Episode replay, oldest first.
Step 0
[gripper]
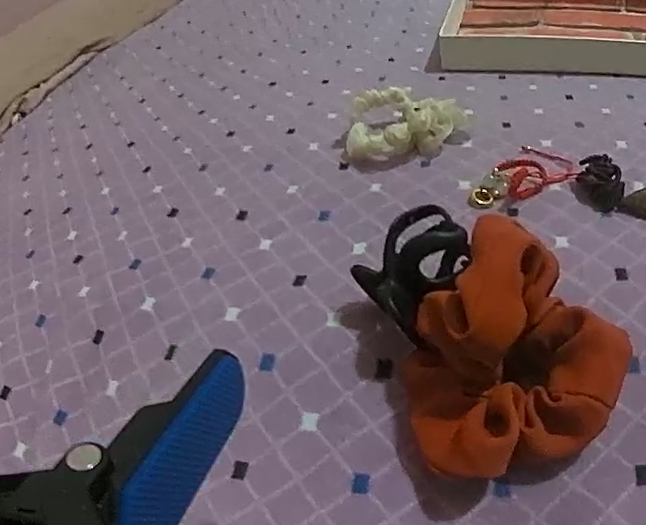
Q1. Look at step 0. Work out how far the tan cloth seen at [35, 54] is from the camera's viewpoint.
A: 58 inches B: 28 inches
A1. B

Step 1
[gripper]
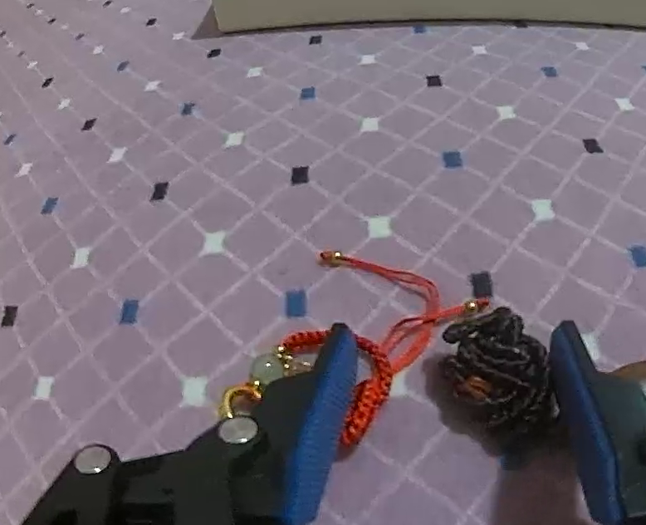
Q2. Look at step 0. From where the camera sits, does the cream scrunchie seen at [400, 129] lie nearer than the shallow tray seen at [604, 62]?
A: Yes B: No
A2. A

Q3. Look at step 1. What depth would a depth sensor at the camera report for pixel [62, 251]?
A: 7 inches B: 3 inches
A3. A

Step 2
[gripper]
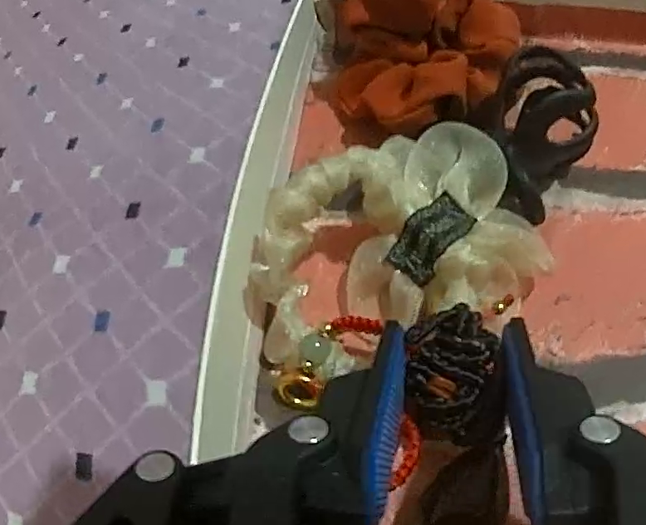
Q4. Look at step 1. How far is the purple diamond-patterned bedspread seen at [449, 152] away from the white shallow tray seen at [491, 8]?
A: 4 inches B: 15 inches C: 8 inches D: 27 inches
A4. A

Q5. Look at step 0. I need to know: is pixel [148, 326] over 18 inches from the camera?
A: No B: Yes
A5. A

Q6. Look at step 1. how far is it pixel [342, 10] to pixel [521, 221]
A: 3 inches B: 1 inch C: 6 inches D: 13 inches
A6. C

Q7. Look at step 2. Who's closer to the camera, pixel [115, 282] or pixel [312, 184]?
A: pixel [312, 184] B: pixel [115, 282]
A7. A

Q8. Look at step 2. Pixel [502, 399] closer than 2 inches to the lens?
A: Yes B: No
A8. B

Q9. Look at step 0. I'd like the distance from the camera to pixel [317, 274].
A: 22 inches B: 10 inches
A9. B

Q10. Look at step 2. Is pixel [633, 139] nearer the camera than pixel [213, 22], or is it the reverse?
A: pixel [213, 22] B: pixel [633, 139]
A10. B

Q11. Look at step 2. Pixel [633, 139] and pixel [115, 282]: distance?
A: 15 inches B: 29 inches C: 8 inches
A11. C

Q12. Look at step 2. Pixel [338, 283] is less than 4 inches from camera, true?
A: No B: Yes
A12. A

